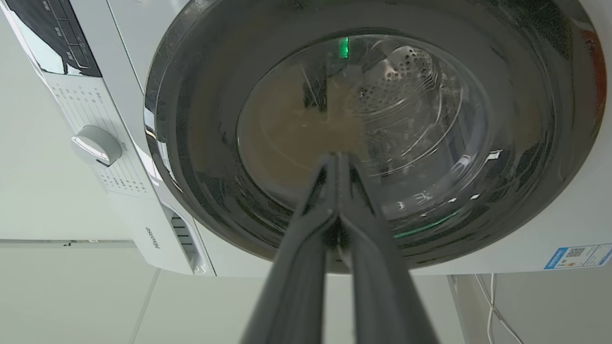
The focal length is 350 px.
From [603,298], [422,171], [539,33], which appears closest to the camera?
[539,33]

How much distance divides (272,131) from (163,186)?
0.582ft

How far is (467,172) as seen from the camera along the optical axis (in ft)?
1.436

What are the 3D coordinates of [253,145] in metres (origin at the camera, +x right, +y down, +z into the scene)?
(-0.066, -0.033, 0.439)

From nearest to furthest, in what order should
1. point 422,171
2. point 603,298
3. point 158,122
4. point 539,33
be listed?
point 539,33, point 158,122, point 422,171, point 603,298

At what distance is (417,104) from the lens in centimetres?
42.6

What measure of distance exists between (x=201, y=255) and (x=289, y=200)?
0.192m

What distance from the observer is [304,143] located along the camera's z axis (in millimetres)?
467

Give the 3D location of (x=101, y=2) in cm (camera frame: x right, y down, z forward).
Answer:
(-20.0, -16.6, 33.8)

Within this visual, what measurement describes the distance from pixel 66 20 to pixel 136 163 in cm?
18.6

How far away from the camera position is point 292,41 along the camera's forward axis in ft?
1.013

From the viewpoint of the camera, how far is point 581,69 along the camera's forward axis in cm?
29.7

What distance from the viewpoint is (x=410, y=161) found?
488mm

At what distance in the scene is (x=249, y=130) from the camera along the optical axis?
0.422 m

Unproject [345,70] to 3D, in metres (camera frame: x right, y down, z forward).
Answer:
(0.045, -0.118, 0.395)

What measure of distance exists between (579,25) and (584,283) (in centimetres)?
63.5

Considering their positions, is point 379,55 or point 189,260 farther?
point 189,260

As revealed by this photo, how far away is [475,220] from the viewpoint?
1.525ft

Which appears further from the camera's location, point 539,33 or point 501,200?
point 501,200

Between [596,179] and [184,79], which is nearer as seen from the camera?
[184,79]

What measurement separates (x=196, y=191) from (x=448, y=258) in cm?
36.8

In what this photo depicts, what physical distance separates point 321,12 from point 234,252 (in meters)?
0.410

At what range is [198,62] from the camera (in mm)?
316
